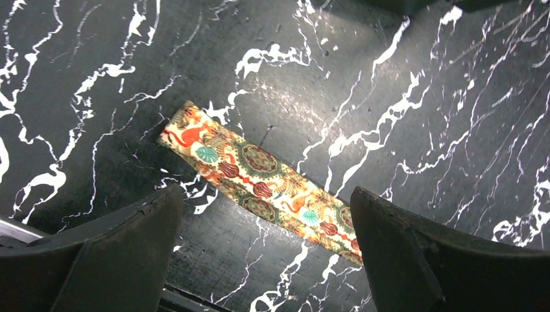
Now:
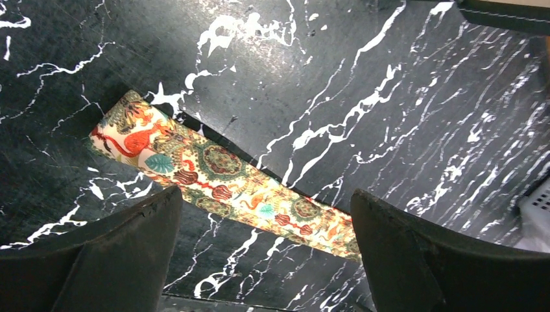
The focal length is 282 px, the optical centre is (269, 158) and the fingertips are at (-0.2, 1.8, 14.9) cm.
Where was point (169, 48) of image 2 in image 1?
[216, 76]
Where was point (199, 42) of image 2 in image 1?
[236, 69]
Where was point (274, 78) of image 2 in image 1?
[299, 92]
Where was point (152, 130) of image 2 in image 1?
[201, 128]
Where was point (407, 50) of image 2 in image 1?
[426, 57]
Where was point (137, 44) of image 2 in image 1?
[194, 75]
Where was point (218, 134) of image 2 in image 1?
[258, 141]
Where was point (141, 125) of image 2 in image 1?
[193, 124]
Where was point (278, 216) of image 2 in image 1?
[323, 223]
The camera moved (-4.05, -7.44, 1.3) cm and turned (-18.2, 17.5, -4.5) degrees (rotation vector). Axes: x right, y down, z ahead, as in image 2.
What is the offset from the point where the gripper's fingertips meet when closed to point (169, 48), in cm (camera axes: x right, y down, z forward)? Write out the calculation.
In image 1: (216, 76)
Lens distortion: small
Corrected for the turn = (216, 76) rotated by (18.2, -17.5, 4.5) degrees = (111, -64)
Disparity in y = -64 − 48 = -112 px
Pixels from centre = -64 − 158 = -222 px
Depth = (focal length × move down − pixels from centre × move ahead) ÷ disparity = (282 × (-7.44) − (-222) × 1.3) ÷ (-112) = (-2098.08 − (-288.6)) ÷ (-112) = -1809.48 ÷ (-112) = 16.2 cm
Right of the camera = (x − centre x) × depth ÷ focal length = (169 − 269) × 16.2 ÷ 282 = -5.7 cm
Down from the camera = (y − centre y) × depth ÷ focal length = (48 − 158) × 16.2 ÷ 282 = -6.3 cm
Offset = (right, down, depth) − fingertips = (-5.7, -6.3, 16.2) − (-0.2, 1.8, 14.9) = (-5.5, -8.1, 1.3) cm
Between the fingers? no
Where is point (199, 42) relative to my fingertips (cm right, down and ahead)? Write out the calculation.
In image 1: (236, 69)
Lens distortion: small
Corrected for the turn = (236, 69) rotated by (18.2, -17.5, 4.5) degrees = (140, -68)
Disparity in y = -68 − 42 = -110 px
Pixels from centre = -68 − 158 = -226 px
Depth = (focal length × move down − pixels from centre × move ahead) ÷ disparity = (282 × (-7.44) − (-226) × 1.3) ÷ (-110) = (-2098.08 − (-293.8)) ÷ (-110) = -1804.28 ÷ (-110) = 16.4 cm
Right of the camera = (x − centre x) × depth ÷ focal length = (199 − 269) × 16.4 ÷ 282 = -4.1 cm
Down from the camera = (y − centre y) × depth ÷ focal length = (42 − 158) × 16.4 ÷ 282 = -6.7 cm
Offset = (right, down, depth) − fingertips = (-4.1, -6.7, 16.4) − (-0.2, 1.8, 14.9) = (-3.9, -8.5, 1.5) cm
Between the fingers? no
